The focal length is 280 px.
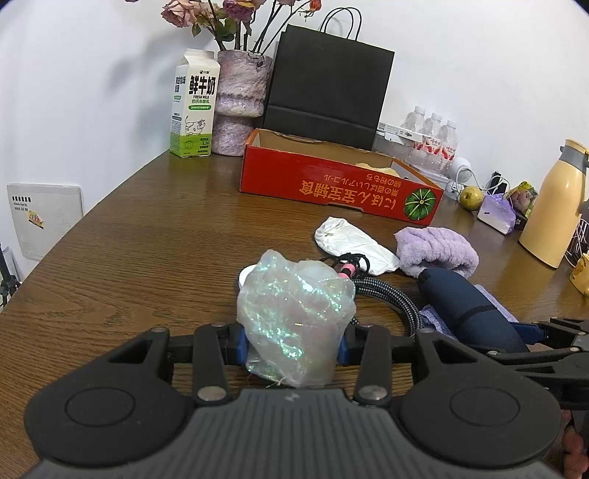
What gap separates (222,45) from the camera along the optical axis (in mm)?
452

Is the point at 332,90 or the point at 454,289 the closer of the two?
the point at 454,289

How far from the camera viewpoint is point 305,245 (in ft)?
0.966

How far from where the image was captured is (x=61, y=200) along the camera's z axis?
2.144ft

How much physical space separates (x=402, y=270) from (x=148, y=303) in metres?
0.243

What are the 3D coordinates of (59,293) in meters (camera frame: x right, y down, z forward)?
(-0.184, 0.038, 0.154)

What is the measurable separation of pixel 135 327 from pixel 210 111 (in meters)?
0.481

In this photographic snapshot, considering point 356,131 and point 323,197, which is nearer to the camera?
point 323,197

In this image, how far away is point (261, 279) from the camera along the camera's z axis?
121 mm

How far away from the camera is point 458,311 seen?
0.184m

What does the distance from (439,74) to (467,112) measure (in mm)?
156

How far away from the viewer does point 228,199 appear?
0.361 m

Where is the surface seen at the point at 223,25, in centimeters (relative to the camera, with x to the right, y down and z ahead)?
(-14.6, -45.7, 42.2)

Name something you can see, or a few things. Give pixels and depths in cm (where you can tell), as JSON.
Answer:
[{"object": "milk carton", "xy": [193, 105], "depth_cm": 46.7}, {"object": "white cap", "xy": [244, 274]}, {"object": "white crumpled pouch", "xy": [353, 241], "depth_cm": 29.8}, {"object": "wooden table", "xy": [147, 258], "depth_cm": 22.0}, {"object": "navy case", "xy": [468, 310], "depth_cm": 18.1}, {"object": "fluffy lilac headband", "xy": [436, 251], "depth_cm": 26.0}]

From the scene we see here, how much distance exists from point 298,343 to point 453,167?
0.807 meters

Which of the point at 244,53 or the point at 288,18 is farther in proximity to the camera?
the point at 288,18

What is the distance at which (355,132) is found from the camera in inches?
22.53

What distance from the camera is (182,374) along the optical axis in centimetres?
13.5
